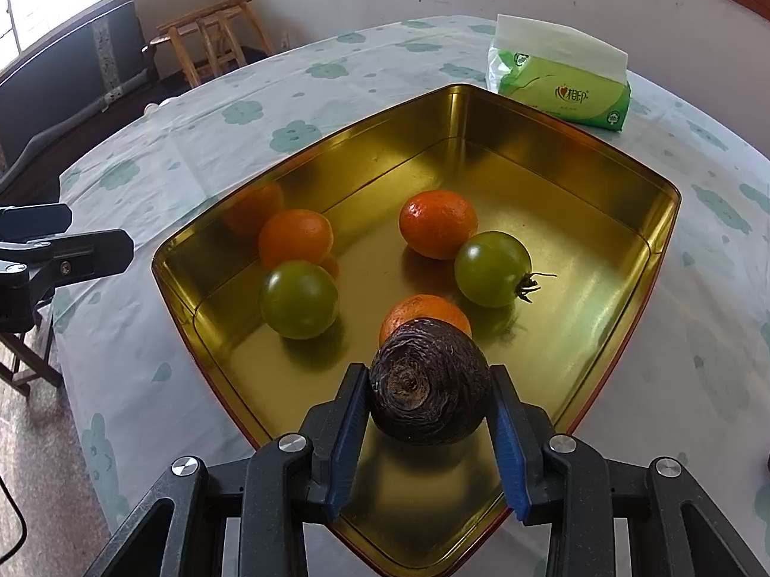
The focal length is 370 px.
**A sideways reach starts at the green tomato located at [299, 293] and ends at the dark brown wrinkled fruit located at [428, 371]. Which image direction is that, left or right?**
right

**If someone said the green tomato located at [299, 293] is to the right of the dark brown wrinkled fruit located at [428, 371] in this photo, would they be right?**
no

